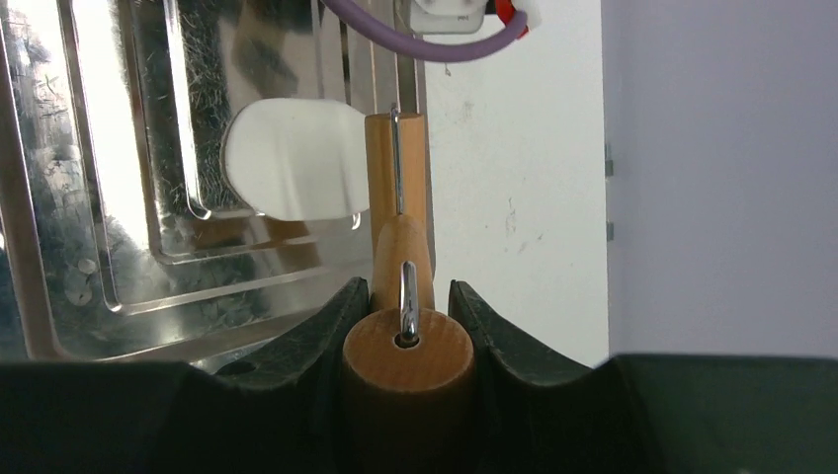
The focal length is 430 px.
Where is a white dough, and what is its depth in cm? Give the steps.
Pixel: (294, 147)
Edge pixels: (292, 99), (297, 219)
Apparent span = √((297 − 292)² + (219 − 99)²) = 120 px
Actual span ≈ 7.5 cm
Distance = focal length × actual span ÷ apparent span = 430 × 7.5 ÷ 120 = 26.9 cm
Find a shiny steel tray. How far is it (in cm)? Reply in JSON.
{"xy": [152, 274], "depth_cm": 22.6}
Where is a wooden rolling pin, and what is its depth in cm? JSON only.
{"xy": [408, 351], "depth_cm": 9.1}
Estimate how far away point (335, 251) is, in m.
0.299
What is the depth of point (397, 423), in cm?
8.4
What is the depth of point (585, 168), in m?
0.521
